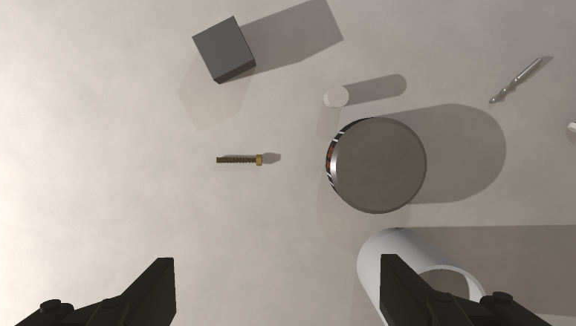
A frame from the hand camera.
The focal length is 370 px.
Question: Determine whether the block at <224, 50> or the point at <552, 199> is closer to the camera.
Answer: The block at <224, 50>

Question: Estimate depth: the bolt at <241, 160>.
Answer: 13.5 inches

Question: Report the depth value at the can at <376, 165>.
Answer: 12.6 inches

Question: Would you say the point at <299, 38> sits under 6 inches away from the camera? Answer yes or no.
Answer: No

